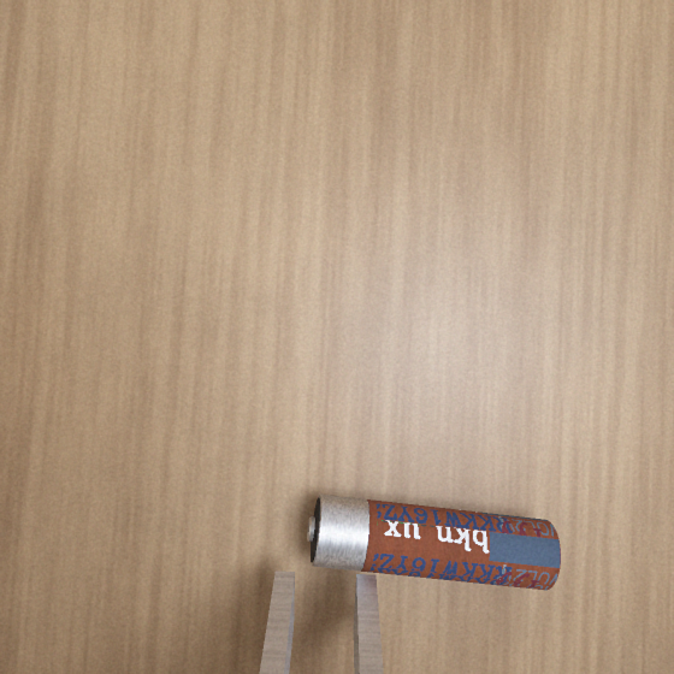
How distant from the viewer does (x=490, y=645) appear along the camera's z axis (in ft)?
0.448

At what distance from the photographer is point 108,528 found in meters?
0.130

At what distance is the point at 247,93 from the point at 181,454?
0.081 meters

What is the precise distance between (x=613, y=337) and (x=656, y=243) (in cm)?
2.5

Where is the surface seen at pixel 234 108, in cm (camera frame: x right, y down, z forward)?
(-2.3, -5.1, 13.7)

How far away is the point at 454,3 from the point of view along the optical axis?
5.67 inches

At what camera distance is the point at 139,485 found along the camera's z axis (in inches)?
5.16

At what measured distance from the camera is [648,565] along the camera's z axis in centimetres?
14.1

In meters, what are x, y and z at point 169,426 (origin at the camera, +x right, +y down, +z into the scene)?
(-0.036, 0.019, 0.132)

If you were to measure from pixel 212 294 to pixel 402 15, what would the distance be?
7.8 cm

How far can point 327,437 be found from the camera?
0.136 m

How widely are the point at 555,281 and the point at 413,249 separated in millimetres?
34

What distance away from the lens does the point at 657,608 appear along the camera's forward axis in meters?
0.141

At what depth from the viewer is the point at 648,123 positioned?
0.483 feet

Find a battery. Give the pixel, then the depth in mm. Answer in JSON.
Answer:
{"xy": [433, 543], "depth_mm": 122}
